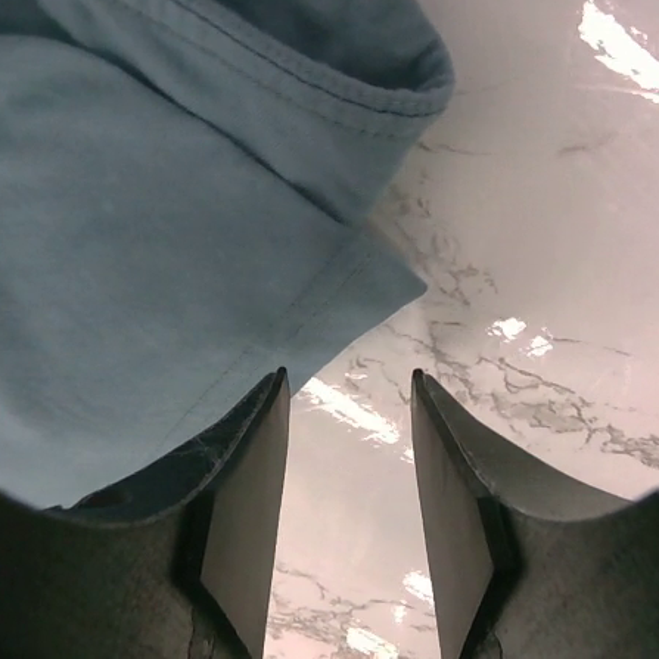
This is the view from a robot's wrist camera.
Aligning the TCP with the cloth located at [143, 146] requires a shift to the left.
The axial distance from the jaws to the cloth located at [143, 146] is 0.03 meters.
